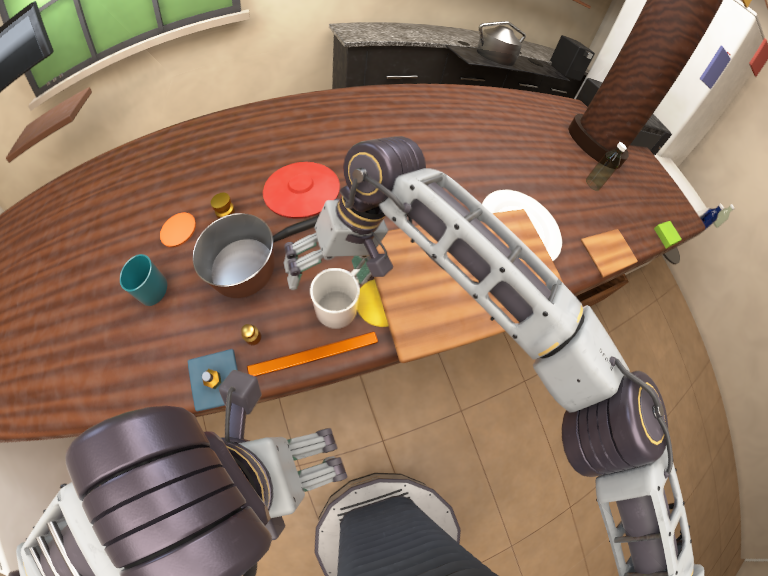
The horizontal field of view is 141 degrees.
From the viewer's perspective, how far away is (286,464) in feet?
0.63

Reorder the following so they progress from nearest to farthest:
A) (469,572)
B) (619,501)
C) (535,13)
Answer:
(619,501)
(469,572)
(535,13)

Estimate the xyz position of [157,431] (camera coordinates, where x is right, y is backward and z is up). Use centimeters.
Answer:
(-8.3, -8.5, -5.3)

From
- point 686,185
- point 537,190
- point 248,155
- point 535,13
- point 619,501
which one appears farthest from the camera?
point 535,13

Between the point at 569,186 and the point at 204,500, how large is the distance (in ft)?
3.99

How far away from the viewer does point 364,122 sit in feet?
3.11

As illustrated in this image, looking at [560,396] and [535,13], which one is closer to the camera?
[560,396]

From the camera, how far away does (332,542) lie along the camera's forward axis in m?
0.92

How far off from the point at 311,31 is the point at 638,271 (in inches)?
125.98

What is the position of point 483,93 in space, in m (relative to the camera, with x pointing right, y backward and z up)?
(0.449, -1.175, 0.878)

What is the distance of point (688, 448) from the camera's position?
140.3cm

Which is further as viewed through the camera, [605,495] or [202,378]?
[202,378]

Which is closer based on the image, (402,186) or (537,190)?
(402,186)

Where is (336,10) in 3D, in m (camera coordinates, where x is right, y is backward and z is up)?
(-0.325, -1.528, 1.896)

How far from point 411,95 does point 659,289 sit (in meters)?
2.66

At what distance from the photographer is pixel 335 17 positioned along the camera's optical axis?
1577 mm

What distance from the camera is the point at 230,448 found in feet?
0.50

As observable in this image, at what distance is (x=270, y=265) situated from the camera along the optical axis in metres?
0.62

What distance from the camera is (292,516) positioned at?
3.753 ft

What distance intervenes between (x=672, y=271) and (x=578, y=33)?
8.421ft

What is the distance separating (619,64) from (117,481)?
5.125 feet

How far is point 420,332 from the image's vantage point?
61.7 cm

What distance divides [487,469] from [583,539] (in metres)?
0.88
